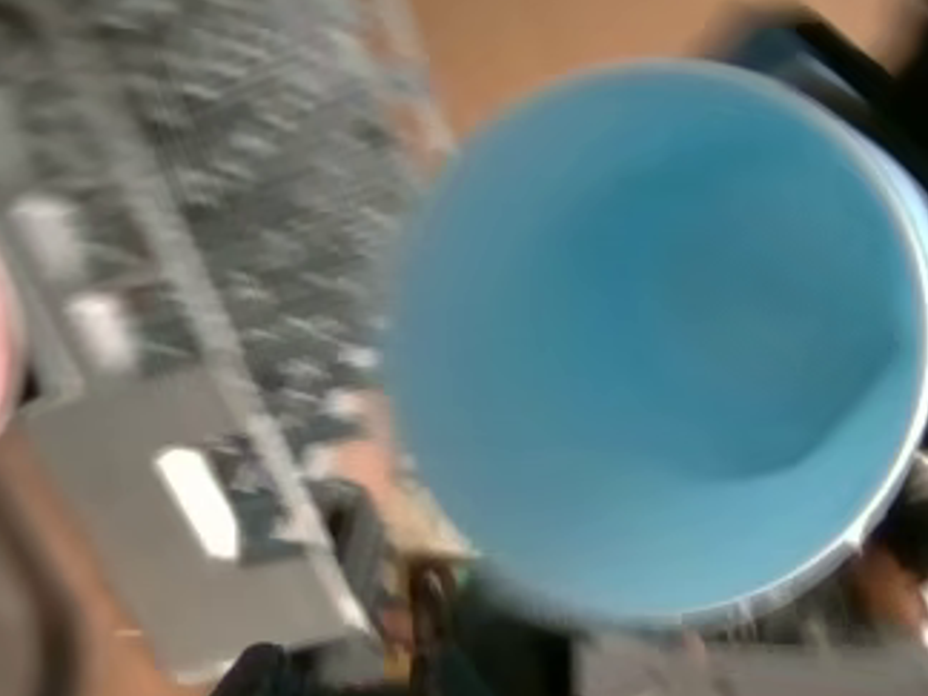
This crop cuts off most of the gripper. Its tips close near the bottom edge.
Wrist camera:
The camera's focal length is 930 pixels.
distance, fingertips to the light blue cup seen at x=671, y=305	10.8 cm
